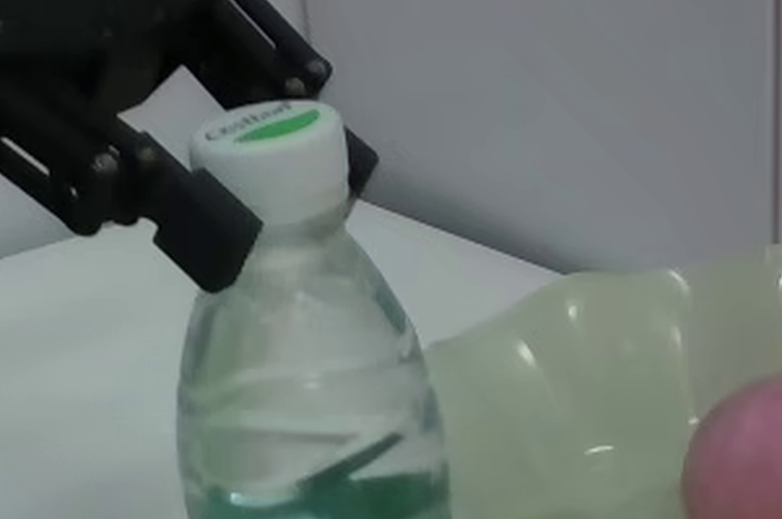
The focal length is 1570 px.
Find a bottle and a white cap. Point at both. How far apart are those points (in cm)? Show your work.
Bottle: at (310, 413), depth: about 34.1 cm
White cap: at (276, 154), depth: about 32.8 cm
Difference across the image: about 5.4 cm
Depth difference = 34.1 - 32.8 = 1.3 cm
Total distance = sqrt(difference across the image^2 + depth difference^2) = sqrt(5.4^2 + 1.3^2) = 5.6 cm
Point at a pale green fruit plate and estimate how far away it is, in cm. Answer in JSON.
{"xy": [575, 398], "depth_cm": 55.0}
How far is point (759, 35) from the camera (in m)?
0.58
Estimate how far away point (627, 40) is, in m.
0.65
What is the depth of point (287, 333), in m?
0.34
